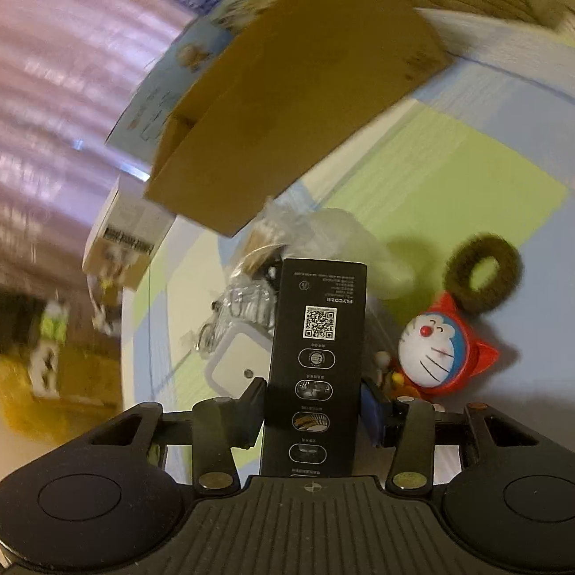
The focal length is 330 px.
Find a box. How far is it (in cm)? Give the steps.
Position in the image: (312, 408)
Edges: (270, 366), (360, 372)
Size in pixels = √((360 − 270)² + (372 − 366)²) = 90 px
Real size ≈ 3.6 cm
Distance = focal length × real size ÷ size in pixels = 330 × 3.6 ÷ 90 = 13.2 cm
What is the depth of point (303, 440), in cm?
12.3
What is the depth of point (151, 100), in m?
0.42
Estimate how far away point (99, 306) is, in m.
1.10
